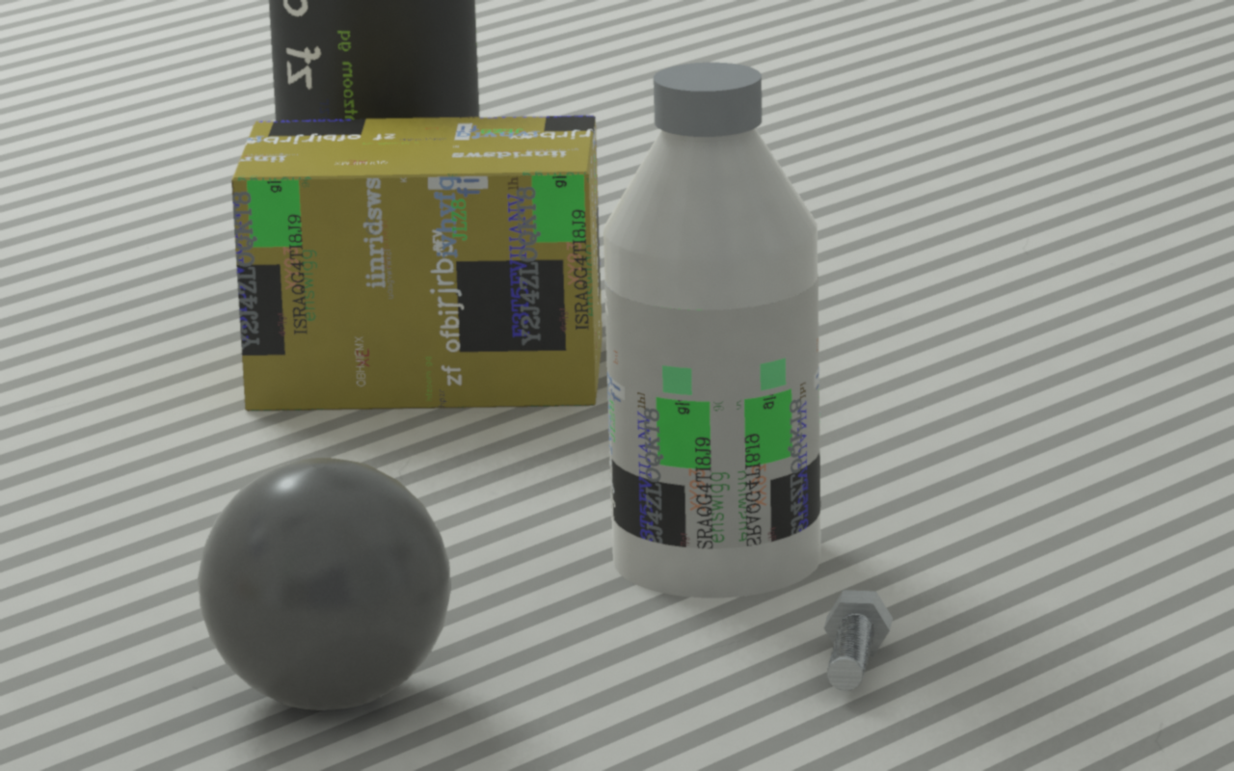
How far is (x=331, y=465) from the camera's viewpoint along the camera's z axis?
109.1cm

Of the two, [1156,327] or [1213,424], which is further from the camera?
[1156,327]

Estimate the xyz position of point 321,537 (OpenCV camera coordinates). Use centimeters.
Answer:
(-7.6, 3.9, 107.1)

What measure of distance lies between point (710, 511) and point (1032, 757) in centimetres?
14.0

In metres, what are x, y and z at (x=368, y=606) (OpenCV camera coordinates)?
(-0.064, 0.057, 1.071)

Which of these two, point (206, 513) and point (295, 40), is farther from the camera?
point (295, 40)

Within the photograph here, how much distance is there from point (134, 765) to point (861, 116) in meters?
0.628

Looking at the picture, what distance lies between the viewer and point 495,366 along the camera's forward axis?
4.328ft

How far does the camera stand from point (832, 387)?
133.4 centimetres

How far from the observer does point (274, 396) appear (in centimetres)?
132.5

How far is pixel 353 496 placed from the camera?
107.9cm

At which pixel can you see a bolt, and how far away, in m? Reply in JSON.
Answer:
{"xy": [855, 635], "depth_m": 1.113}

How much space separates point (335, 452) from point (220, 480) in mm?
40

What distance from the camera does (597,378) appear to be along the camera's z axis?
1.336 m

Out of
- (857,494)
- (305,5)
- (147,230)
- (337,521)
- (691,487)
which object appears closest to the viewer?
(337,521)

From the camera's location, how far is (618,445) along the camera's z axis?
1.175 metres

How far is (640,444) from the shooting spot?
1.165 metres

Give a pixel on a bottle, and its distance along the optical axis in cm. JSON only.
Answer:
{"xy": [712, 351], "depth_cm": 114.7}

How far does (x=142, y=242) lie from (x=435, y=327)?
0.218 meters
